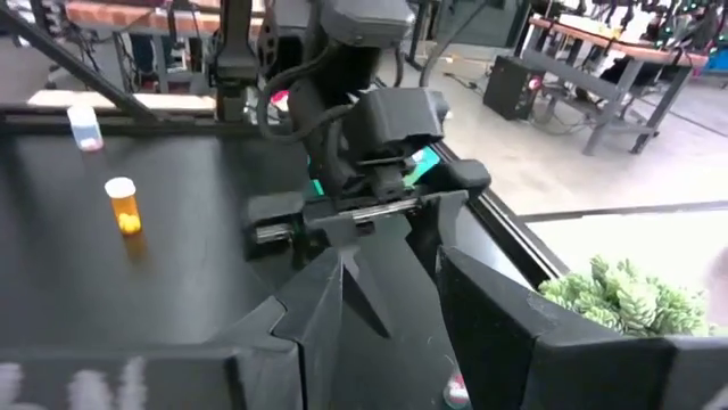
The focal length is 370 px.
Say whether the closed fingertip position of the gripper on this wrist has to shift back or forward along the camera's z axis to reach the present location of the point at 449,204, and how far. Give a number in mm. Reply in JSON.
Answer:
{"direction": "forward", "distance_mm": 149}

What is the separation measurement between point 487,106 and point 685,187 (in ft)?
5.429

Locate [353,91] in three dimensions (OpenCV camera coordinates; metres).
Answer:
(-0.006, -0.079, 0.268)

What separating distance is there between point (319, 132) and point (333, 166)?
0.108 ft

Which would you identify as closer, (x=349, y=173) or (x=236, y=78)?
(x=349, y=173)

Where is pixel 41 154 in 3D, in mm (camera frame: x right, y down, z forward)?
(-469, -69, 538)

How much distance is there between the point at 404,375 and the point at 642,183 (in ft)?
9.970

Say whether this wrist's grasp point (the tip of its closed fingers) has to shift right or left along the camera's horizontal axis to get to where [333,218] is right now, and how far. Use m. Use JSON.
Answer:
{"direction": "left", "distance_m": 0.027}

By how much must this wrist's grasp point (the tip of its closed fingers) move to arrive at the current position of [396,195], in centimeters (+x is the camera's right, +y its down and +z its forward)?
(1.3, -2.3, 14.6)

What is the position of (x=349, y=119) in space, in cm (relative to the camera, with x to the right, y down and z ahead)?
(-0.7, -5.1, 22.8)

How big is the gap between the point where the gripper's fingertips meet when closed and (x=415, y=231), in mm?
174

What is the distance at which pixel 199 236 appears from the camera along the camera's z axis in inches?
17.46

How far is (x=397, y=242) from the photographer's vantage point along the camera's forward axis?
0.489 metres

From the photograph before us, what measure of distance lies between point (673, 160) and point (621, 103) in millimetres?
814

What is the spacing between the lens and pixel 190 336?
1.098 ft

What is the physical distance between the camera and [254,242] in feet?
0.728

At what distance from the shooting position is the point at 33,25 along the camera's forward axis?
517 millimetres

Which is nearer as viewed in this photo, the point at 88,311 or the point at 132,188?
the point at 88,311

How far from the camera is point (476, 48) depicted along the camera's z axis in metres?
5.137

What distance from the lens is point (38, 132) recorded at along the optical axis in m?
0.582

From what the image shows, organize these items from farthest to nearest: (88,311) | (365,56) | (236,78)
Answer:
(236,78) > (88,311) > (365,56)

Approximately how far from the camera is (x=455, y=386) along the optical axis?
0.317m

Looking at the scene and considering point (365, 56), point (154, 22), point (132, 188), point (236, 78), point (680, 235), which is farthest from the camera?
point (680, 235)

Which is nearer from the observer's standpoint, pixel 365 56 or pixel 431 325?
pixel 365 56

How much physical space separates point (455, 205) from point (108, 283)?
1.140 feet

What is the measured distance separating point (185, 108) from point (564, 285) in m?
0.675

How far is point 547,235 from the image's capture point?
1.965 metres
